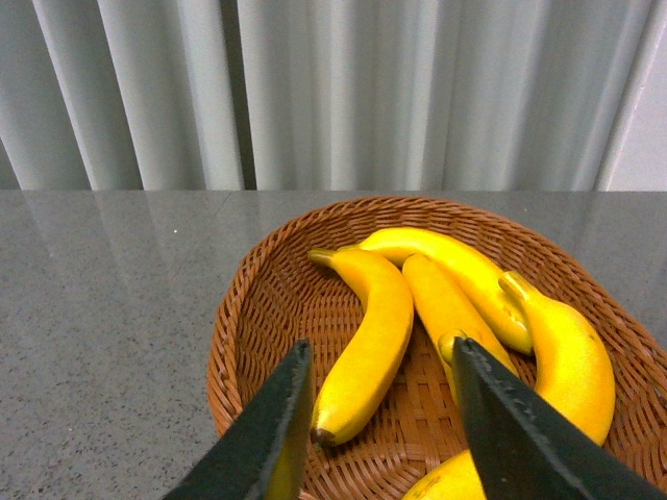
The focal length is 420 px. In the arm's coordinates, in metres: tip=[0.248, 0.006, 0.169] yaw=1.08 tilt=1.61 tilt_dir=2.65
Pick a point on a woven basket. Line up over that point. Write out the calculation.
Woven basket: pixel (283, 299)
Where the gripper would land: below the image
Gap right in the image ≈ -0.052 m
Gap up in the image ≈ 0.202 m
Image right, in the arm's axes = (cos(yaw), sin(yaw)) = (cos(1.08), sin(1.08)) = (0.471, 0.882)
Image up, in the arm's axes = (-sin(yaw), cos(yaw)) = (-0.882, 0.471)
Move = gap right × image right + gap up × image up = -0.052 × (0.471, 0.882) + 0.202 × (-0.882, 0.471) = (-0.203, 0.049) m
Target = tip + move = (0.248, 0.006) + (-0.203, 0.049) = (0.045, 0.055) m
Distance to move = √((-0.203)² + 0.049²) = 0.209 m
Lined up to begin with (within 0.02 m)? 0.209 ≥ 0.02, so no
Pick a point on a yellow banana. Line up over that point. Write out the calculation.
Yellow banana: pixel (355, 385)
Where the gripper would land: below the image
Gap right in the image ≈ 0.001 m
Gap up in the image ≈ 0.094 m
Image right, in the arm's axes = (cos(yaw), sin(yaw)) = (cos(1.08), sin(1.08)) = (0.471, 0.882)
Image up, in the arm's axes = (-sin(yaw), cos(yaw)) = (-0.882, 0.471)
Move = gap right × image right + gap up × image up = 0.001 × (0.471, 0.882) + 0.094 × (-0.882, 0.471) = (-0.082, 0.045) m
Target = tip + move = (0.248, 0.006) + (-0.082, 0.045) = (0.166, 0.051) m
Distance to move = √((-0.082)² + 0.045²) = 0.094 m
Lined up to begin with (within 0.02 m)? 0.094 ≥ 0.02, so no
